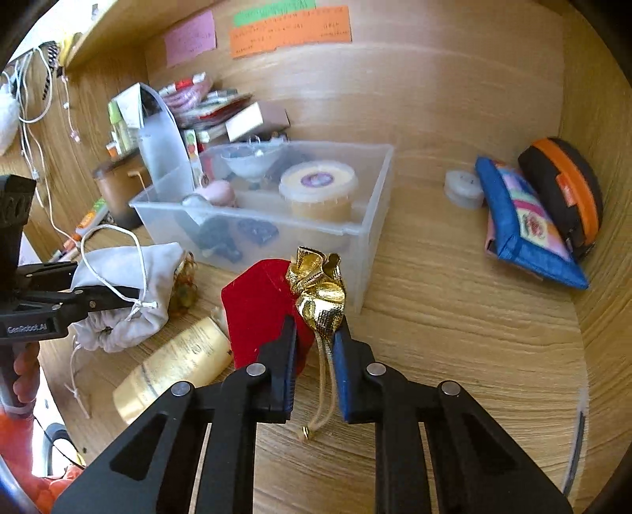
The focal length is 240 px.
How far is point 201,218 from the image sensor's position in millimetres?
180

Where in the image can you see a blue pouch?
(525,229)

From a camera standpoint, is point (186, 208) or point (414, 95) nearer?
point (186, 208)

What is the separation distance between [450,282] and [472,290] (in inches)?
0.91

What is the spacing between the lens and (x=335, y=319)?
10.3 centimetres

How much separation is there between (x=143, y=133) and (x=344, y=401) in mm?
497

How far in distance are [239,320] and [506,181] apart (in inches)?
11.36

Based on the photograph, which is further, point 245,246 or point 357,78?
point 357,78

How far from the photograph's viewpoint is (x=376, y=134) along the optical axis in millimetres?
318

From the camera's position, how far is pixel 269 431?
12.3 cm

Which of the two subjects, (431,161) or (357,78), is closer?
(357,78)

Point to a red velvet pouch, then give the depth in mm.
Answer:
[257, 312], 118 mm

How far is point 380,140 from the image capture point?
0.322 meters

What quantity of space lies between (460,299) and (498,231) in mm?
72

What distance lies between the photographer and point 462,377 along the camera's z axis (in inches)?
5.23

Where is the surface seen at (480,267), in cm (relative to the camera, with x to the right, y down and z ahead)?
(16.8, 0.4, 20.2)

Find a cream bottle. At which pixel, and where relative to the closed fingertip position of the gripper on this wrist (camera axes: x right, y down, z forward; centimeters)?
(173, 367), offset (-9.1, 3.1, 0.1)

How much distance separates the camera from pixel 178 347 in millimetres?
141

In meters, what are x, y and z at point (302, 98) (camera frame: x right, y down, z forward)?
(-0.014, -0.257, 0.319)

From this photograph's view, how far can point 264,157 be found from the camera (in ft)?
0.974
